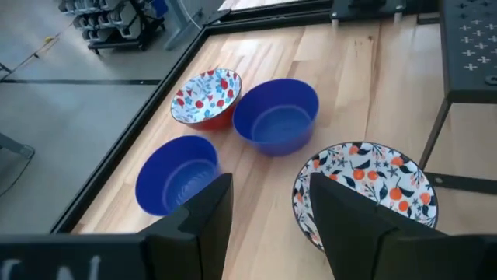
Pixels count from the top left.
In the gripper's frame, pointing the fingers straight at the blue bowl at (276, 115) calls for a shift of 1.2 inches to the right and 1.5 inches down.
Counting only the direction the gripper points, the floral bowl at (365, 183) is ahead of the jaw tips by 5.7 inches.
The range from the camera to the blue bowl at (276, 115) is 15.4 inches.
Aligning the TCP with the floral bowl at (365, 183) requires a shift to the right.
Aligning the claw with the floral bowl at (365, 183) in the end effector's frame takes 4.5 inches to the right and 3.1 inches down.
